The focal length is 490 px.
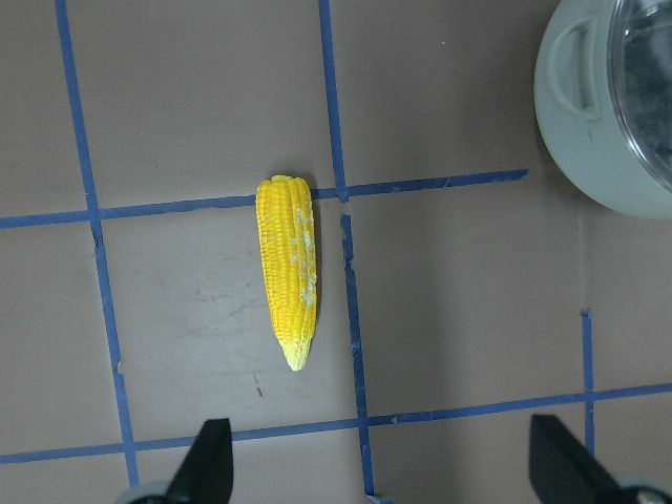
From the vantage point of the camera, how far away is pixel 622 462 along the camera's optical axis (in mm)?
529

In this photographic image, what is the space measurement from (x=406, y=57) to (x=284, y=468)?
1.437 feet

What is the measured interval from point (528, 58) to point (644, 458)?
0.446 m

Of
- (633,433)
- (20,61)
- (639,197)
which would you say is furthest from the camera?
(633,433)

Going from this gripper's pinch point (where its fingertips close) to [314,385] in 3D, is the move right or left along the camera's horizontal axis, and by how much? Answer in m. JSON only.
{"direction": "left", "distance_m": 0.039}

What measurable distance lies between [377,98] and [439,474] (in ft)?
1.306

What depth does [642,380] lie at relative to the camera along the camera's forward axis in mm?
518

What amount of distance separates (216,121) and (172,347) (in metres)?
0.230

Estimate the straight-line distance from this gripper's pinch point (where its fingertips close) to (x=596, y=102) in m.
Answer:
0.313

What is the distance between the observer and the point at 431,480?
1.714 feet

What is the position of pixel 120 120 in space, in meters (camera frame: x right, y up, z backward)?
(-0.211, 0.125, -0.463)

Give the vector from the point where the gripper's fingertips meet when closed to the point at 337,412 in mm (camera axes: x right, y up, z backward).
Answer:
(-15, -111, -349)

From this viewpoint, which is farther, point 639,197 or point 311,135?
point 311,135

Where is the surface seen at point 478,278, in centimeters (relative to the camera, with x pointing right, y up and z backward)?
(14.1, -2.8, -49.7)

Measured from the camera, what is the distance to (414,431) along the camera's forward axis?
0.515m

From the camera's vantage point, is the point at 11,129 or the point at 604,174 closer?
the point at 604,174

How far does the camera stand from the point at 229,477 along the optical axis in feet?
0.468

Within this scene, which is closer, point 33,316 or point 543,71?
point 543,71

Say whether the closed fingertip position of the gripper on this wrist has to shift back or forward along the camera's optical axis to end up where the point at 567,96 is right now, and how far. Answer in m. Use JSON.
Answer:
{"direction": "forward", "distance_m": 0.212}

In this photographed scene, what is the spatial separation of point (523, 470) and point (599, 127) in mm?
368

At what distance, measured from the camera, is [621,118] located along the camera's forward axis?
0.347m

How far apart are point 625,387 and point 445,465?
0.687 feet

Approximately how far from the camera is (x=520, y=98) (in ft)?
1.563

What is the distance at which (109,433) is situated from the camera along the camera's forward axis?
1.643 ft

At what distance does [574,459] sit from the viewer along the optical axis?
11.8cm

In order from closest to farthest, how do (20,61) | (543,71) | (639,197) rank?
(639,197)
(543,71)
(20,61)

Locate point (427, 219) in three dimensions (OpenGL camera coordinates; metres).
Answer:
(0.088, 0.031, -0.488)
